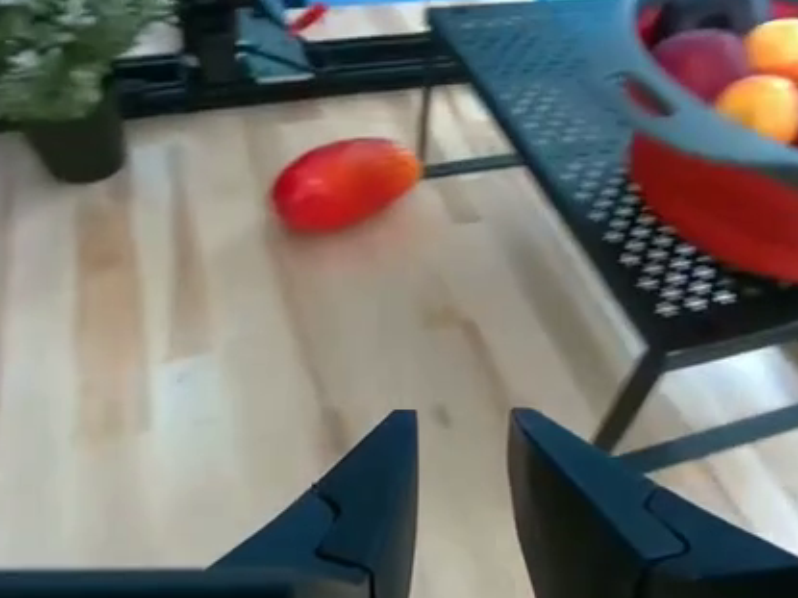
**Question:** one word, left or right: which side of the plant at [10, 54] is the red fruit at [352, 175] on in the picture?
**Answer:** right

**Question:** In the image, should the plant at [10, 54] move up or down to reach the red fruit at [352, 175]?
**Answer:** down

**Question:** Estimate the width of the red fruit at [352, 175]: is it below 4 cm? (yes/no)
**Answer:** no

